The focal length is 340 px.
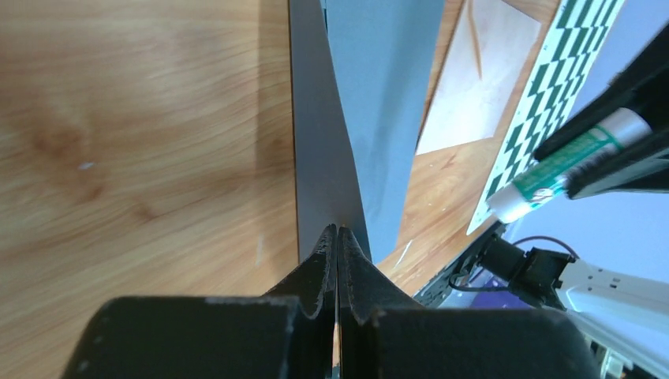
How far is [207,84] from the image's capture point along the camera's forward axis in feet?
0.38

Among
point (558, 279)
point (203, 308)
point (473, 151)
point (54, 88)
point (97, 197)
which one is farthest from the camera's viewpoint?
point (558, 279)

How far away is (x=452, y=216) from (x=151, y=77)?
0.36m

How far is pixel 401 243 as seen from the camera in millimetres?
324

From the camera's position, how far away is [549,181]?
169 mm

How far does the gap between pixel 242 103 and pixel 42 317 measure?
100mm

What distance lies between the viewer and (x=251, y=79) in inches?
5.07

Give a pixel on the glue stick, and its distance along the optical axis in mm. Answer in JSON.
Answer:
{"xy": [560, 166], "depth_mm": 167}

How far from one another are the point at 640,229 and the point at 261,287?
2.775 ft

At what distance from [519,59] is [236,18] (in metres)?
0.29

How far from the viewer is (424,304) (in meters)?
0.51

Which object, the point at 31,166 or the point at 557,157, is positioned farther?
the point at 557,157

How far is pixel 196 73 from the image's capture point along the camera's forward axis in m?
0.11

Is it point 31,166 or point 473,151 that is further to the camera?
point 473,151

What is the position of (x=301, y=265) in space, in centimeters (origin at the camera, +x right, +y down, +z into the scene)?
(-1.1, 2.1, 9.9)

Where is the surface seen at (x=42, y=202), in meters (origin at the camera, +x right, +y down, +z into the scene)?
(-0.087, 0.003, 0.098)

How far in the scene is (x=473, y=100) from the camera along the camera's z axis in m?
0.28

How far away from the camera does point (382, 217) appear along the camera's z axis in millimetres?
261
